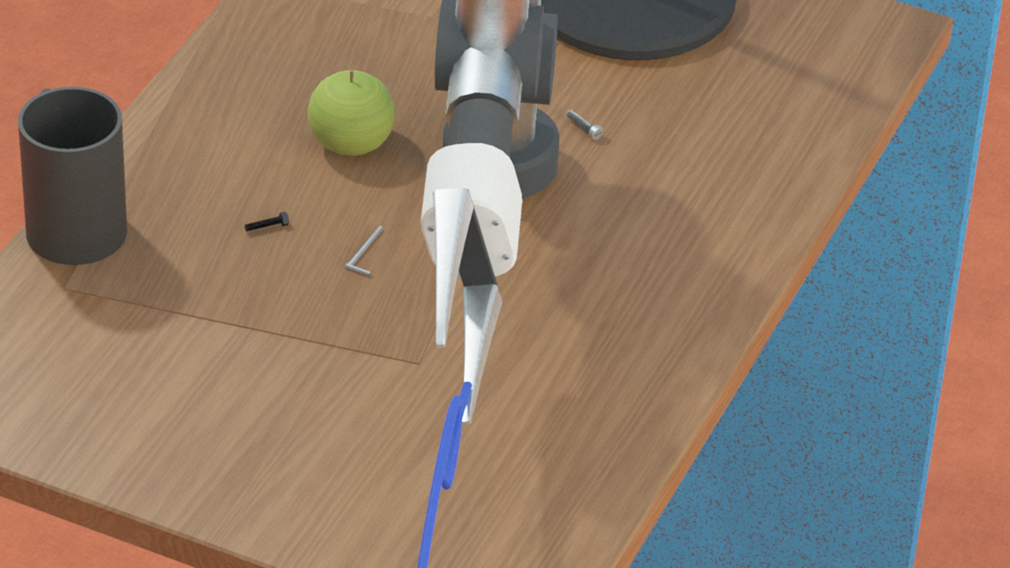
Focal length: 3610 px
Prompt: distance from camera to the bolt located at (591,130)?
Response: Approximately 272 cm

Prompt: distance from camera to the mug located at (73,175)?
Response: Approximately 255 cm

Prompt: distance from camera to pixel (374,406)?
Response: Approximately 250 cm

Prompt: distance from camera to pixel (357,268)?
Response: Approximately 260 cm

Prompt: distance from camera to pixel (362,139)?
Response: Approximately 267 cm

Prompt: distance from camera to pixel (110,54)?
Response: Approximately 421 cm

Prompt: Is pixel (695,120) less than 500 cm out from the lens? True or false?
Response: True

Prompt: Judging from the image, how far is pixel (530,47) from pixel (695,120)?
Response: Approximately 26 cm

